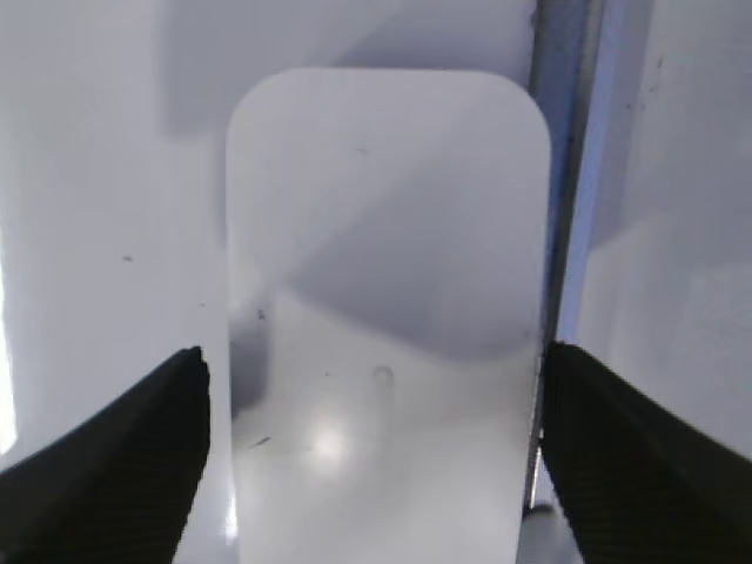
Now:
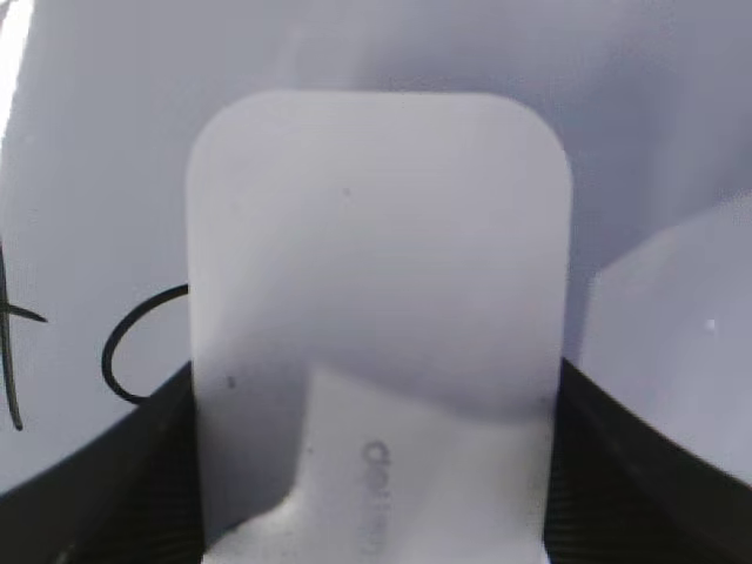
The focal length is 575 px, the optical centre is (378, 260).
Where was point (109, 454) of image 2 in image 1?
on the gripper
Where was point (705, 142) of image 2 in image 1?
out of view
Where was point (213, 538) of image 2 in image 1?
moved
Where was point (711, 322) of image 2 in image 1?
out of view
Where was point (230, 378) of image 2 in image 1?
moved
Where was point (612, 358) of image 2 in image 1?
out of view
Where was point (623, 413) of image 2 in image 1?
on the gripper
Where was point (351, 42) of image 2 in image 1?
out of view
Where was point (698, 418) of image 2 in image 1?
out of view
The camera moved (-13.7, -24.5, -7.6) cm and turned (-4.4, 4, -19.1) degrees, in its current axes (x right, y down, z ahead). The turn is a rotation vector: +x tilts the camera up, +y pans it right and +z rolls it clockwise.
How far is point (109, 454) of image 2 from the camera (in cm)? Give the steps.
Same point in image 1: it moves with the camera, so can't triangulate
Estimated depth ≈ 7.9 cm
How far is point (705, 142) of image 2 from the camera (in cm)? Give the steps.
Same point in image 1: out of view, so can't triangulate
Estimated depth ≈ 14.0 cm
